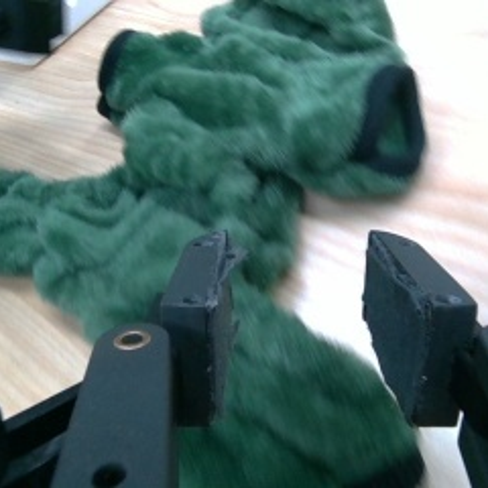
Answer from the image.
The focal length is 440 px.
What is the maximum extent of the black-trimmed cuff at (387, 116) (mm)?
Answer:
43 millimetres
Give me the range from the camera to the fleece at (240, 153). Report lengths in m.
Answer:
0.181 metres
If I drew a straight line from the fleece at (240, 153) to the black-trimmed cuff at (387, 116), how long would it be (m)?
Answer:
0.060 metres
